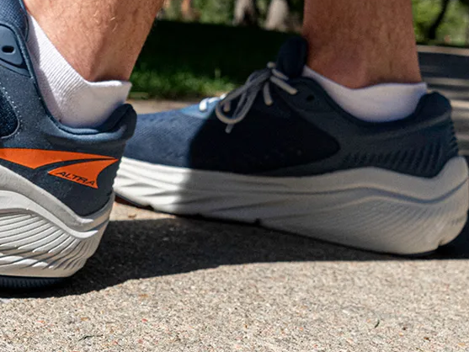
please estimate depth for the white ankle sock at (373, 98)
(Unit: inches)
35.4 inches or so.
